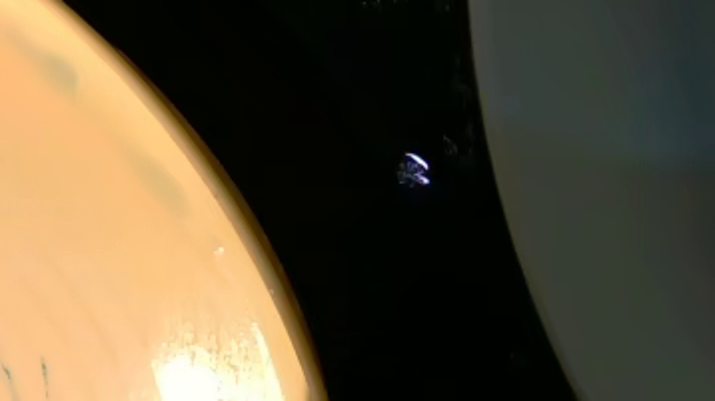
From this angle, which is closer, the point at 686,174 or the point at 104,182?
the point at 686,174

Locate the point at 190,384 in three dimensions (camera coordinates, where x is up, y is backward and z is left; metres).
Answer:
(-0.028, -0.098, 0.026)

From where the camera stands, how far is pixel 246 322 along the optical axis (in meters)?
0.09

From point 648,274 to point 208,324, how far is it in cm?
5.9

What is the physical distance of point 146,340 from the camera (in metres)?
0.10

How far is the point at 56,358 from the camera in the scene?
103 mm

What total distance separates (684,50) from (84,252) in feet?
0.28

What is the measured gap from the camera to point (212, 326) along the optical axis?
0.10m

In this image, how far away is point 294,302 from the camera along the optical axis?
0.09 m

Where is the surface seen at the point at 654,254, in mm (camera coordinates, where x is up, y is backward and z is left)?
(-6, -74, -33)

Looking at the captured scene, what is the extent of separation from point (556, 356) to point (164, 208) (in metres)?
0.06

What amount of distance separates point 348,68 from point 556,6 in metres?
0.03

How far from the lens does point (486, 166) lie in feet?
0.27

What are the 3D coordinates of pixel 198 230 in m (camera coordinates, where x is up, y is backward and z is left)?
(-0.004, -0.093, 0.023)

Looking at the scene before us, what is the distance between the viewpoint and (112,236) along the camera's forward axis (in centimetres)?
9.6

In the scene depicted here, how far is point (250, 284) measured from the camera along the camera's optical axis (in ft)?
0.30

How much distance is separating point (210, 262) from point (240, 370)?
0.056 ft

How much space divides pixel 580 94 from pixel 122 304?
2.80 inches

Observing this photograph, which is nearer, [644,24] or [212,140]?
[644,24]

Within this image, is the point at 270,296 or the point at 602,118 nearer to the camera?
the point at 602,118

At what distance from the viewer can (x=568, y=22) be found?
0.07 m
